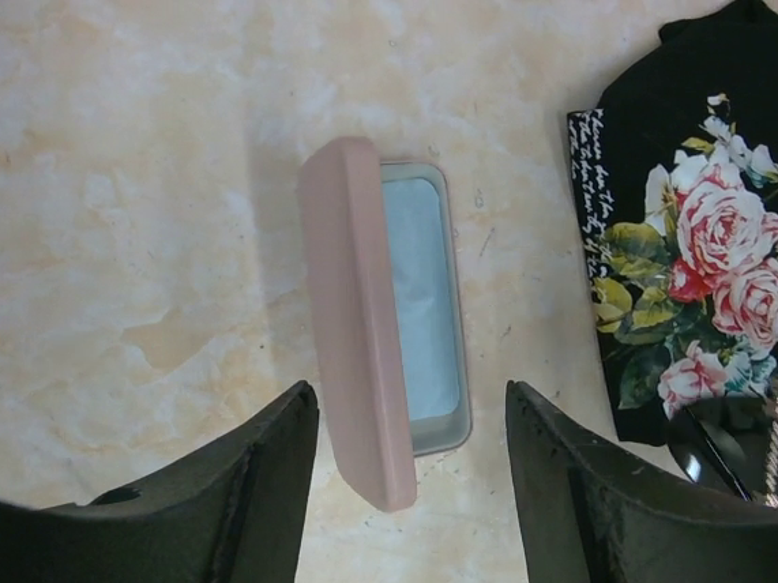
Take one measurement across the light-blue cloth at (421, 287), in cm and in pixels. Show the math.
True span ≈ 13.7 cm
Opposite edges: (409, 180), (437, 415)
Span in the image = sqrt((437 - 409)^2 + (415 - 180)^2) = 237 px
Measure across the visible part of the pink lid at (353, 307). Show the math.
True span ≈ 15.7 cm
Opposite edges: (334, 140), (376, 507)
Span in the image = sqrt((376 - 334)^2 + (507 - 140)^2) = 369 px
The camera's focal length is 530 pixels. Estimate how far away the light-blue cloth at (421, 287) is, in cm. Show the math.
Depth = focal length * true span / span in the image = 530 * 13.7 / 237 = 30.6 cm
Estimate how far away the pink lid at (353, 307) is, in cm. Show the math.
Depth = focal length * true span / span in the image = 530 * 15.7 / 369 = 22.6 cm
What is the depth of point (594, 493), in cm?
7.8
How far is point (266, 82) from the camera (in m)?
0.276
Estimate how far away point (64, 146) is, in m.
0.253
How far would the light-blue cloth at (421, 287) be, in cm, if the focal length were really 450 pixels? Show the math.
Depth = focal length * true span / span in the image = 450 * 13.7 / 237 = 26.0 cm
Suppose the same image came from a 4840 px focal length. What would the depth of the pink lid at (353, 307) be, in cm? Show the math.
Depth = focal length * true span / span in the image = 4840 * 15.7 / 369 = 205.9 cm
